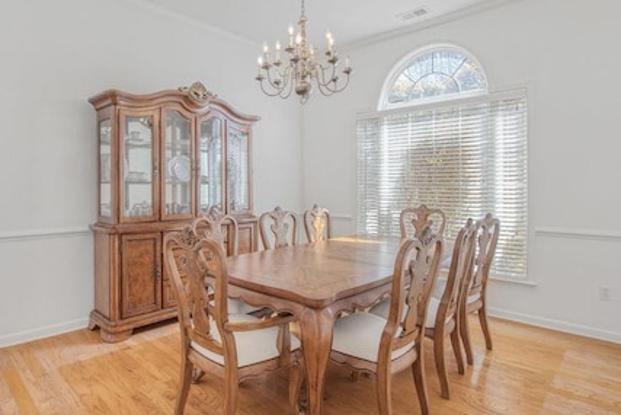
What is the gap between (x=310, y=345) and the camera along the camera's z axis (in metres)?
1.83

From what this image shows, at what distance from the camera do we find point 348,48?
15.9ft

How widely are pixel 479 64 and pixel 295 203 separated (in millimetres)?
2504

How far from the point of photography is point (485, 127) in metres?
3.98

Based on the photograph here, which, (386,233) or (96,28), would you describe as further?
(386,233)

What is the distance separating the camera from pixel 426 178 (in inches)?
171

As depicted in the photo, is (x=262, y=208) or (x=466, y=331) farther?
(x=262, y=208)

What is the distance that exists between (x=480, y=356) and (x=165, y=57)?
143 inches

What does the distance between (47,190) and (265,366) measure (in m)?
2.29

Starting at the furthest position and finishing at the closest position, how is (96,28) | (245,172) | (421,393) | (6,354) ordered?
1. (245,172)
2. (96,28)
3. (6,354)
4. (421,393)

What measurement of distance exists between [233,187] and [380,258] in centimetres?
182

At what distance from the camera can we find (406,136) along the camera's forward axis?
444 centimetres

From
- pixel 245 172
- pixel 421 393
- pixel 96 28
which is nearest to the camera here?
pixel 421 393

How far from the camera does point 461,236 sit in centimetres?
243

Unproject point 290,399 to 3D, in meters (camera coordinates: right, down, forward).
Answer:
(-0.12, 1.02, 2.21)

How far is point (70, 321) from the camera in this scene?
311cm

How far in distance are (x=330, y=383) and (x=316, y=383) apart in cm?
75

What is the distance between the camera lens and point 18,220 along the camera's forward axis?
2764 mm

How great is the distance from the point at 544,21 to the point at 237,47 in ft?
9.45

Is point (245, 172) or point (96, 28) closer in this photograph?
point (96, 28)

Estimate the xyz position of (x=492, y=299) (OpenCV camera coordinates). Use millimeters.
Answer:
(1617, 827, 4023)

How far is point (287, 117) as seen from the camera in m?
5.14

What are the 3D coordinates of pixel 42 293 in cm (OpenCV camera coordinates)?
(-211, 68, 294)
